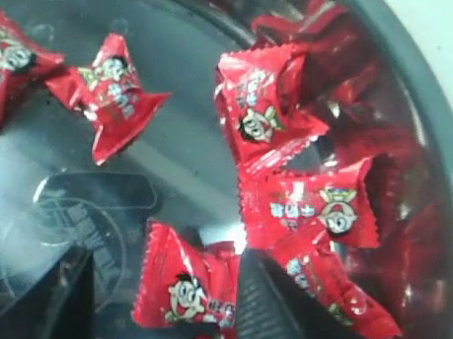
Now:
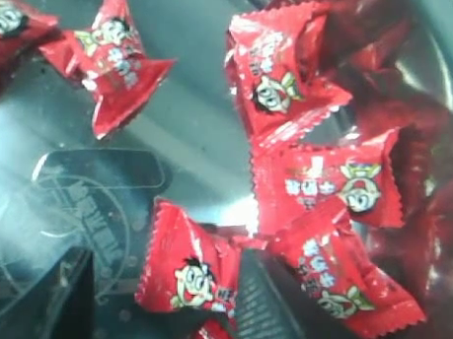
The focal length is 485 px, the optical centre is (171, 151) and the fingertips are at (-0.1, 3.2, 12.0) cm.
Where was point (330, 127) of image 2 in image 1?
[310, 155]
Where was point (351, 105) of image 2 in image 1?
[329, 136]
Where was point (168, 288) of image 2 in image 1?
[161, 304]
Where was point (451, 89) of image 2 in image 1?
[418, 122]
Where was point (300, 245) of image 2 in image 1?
[284, 265]
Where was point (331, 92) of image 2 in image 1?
[310, 123]
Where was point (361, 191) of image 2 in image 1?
[339, 214]
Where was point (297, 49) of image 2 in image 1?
[278, 86]
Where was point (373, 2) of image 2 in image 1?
[347, 44]
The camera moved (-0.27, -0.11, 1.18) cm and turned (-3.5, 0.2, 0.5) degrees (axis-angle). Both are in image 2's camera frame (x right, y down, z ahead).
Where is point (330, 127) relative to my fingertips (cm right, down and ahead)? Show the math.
Match in image 1: (310, 155)
Lens distortion: small
Without the rotation = (310, 155) rotated by (3.5, -0.2, -0.5) degrees = (308, 124)
Disparity in x = 308 - 330 = -22 px
Pixels from centre = 308 - 171 = 137 px
Depth = (focal length · move right - pixels from centre · move ahead) / disparity = (485 · (-0.27) - 137 · 1.18) / (-22) = (-130.95 - 161.66) / (-22) = -292.61 / (-22) = 13.3 cm
Right of the camera = (x - centre x) · depth / focal length = (330 - 171) · 13.3 / 485 = 4.4 cm
Down from the camera = (y - centre y) · depth / focal length = (127 - 151) · 13.3 / 485 = -0.7 cm
From the fingertips = (right, down, depth) - fingertips = (4.4, -0.7, 13.3) - (-0.1, 3.2, 12.0) = (4.5, -3.9, 1.3) cm
Is that point where the fingertips would close? no
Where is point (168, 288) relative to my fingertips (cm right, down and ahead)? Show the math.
Match in image 1: (161, 304)
Lens distortion: small
Without the rotation = (161, 304) rotated by (3.5, -0.2, -0.5) degrees = (161, 272)
Disparity in y = 272 - 288 = -16 px
Pixels from centre = 272 - 151 = 121 px
Depth = (focal length · move down - pixels from centre · move ahead) / disparity = (485 · (-0.11) - 121 · 1.18) / (-16) = (-53.35 - 142.78) / (-16) = -196.13 / (-16) = 12.3 cm
Right of the camera = (x - centre x) · depth / focal length = (168 - 171) · 12.3 / 485 = -0.1 cm
Down from the camera = (y - centre y) · depth / focal length = (288 - 151) · 12.3 / 485 = 3.5 cm
From the fingertips = (right, down, depth) - fingertips = (-0.1, 3.5, 12.3) - (-0.1, 3.2, 12.0) = (0.0, 0.3, 0.3) cm
Is that point where the fingertips would close? yes
